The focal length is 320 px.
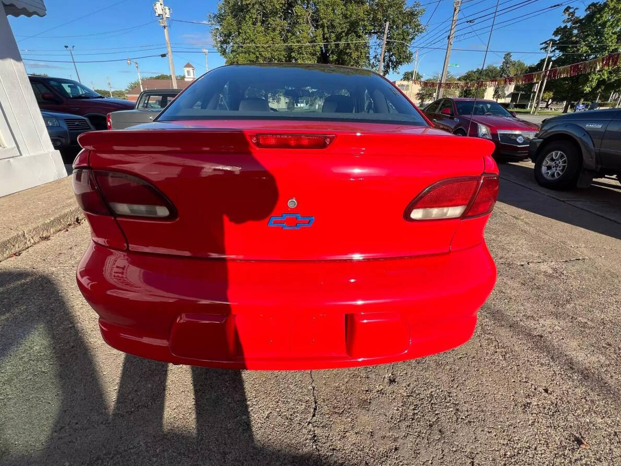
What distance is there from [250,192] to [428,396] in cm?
137

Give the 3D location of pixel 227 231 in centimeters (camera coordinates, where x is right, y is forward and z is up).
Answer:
(-30, 116, 1)

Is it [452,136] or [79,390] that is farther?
[79,390]

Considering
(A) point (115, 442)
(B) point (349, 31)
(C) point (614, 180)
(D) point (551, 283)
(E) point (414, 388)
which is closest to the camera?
(A) point (115, 442)

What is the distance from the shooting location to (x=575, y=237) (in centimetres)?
361

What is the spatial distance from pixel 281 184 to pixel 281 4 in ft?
91.0

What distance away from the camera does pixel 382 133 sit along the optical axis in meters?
1.21

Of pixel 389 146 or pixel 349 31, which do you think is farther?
pixel 349 31

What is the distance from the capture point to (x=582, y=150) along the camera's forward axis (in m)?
4.75

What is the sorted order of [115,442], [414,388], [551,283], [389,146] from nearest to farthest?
[389,146], [115,442], [414,388], [551,283]

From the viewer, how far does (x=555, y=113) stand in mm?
41248

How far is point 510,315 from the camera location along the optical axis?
2265 mm

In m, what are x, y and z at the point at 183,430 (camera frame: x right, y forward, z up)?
(-0.57, 1.44, -0.88)

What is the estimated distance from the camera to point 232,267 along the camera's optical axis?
3.92 feet

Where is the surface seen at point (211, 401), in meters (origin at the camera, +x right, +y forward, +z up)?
(-0.48, 1.58, -0.82)

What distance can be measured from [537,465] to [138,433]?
5.58ft

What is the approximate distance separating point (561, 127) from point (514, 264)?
11.7ft

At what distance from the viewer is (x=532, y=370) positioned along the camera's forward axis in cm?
181

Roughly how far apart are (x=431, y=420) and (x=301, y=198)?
1.23m

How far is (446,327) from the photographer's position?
52.6 inches

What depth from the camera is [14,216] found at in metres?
3.42

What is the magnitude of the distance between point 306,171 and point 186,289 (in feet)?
2.01

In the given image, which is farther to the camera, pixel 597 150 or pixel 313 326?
pixel 597 150
